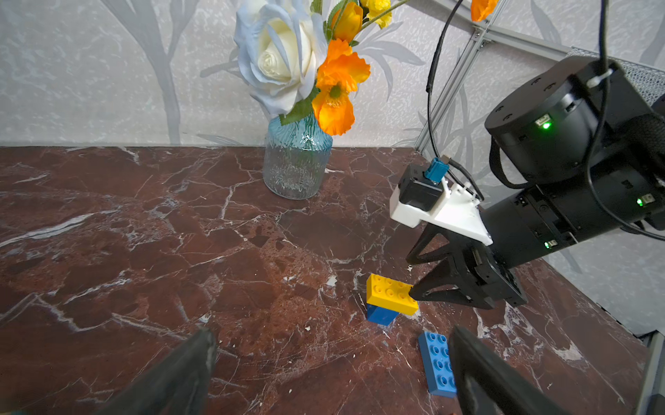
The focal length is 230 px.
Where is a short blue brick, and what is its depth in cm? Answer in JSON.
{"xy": [433, 342], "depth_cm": 31.5}
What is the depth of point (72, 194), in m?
0.34
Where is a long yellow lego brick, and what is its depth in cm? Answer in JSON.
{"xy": [386, 291], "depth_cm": 30.1}
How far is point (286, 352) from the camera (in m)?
0.27
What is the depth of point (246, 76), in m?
0.20
